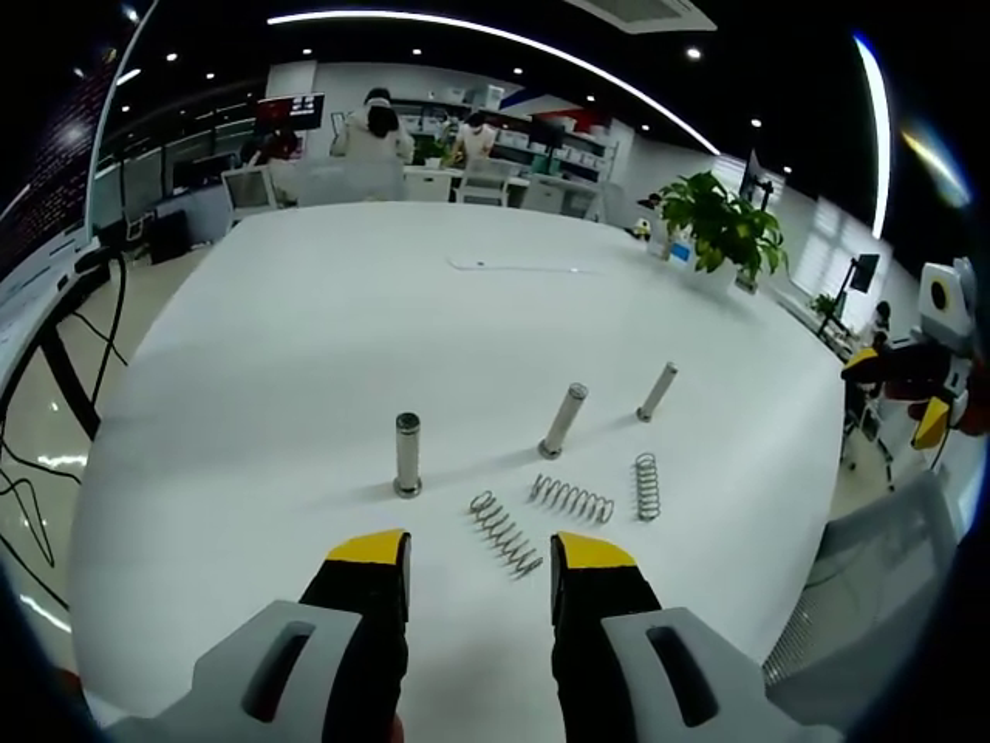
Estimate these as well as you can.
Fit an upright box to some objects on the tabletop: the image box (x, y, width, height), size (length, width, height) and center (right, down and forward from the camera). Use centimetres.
1. silver metal pin: [538, 384, 50, 76]; [1.4, 0.9, 5.8]; [4.2, 3.4, 20.4] cm

